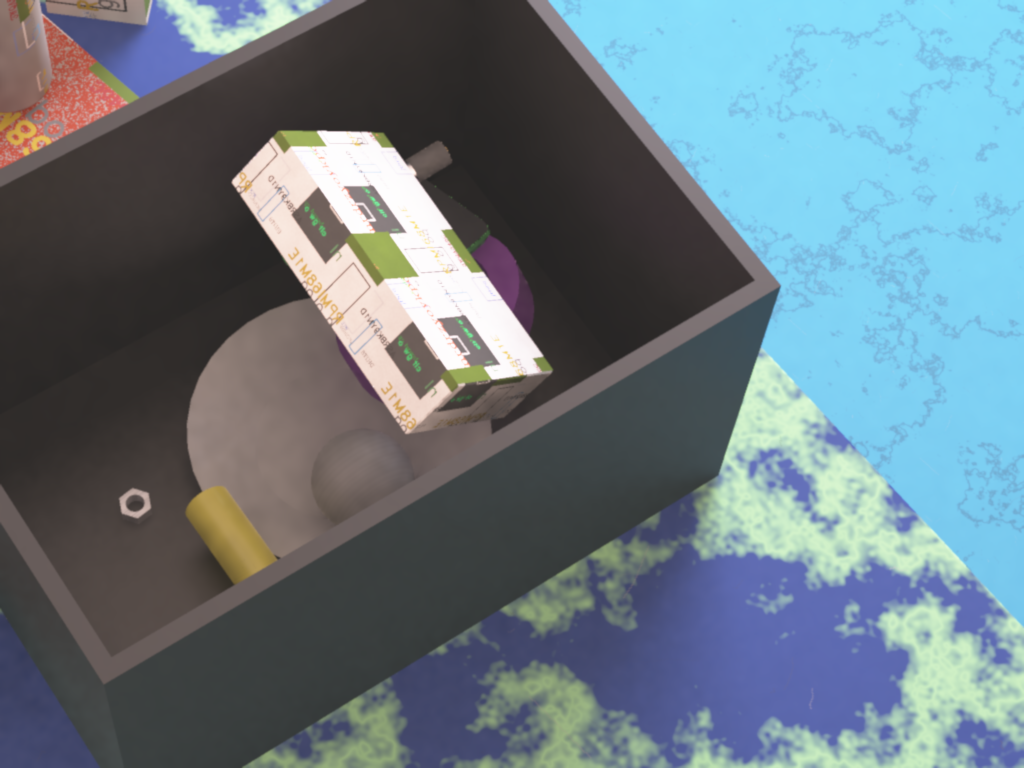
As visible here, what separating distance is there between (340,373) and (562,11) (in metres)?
1.056

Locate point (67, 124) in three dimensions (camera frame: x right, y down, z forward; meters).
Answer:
(-0.268, -0.157, 1.461)

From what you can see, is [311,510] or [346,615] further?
[311,510]

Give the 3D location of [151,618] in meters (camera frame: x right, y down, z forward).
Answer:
(-0.196, 0.128, 1.319)

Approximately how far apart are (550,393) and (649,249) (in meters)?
0.147

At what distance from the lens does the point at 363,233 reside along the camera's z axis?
1193 millimetres

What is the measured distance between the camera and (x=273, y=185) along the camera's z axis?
120.6cm

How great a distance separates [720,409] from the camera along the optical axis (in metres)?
1.288

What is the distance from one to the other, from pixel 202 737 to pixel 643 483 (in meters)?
0.276

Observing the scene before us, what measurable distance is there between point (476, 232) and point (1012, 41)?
1.195 m

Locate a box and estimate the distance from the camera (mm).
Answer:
[391, 278], 1183 mm

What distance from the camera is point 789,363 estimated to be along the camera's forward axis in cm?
220.9

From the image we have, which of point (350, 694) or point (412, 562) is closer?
point (412, 562)

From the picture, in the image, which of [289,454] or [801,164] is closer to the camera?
[289,454]

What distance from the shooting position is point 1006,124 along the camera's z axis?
2.345 meters

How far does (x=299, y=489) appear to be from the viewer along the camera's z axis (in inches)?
53.36

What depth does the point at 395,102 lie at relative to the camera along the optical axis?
1.355m

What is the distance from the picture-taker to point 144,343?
139.6 cm
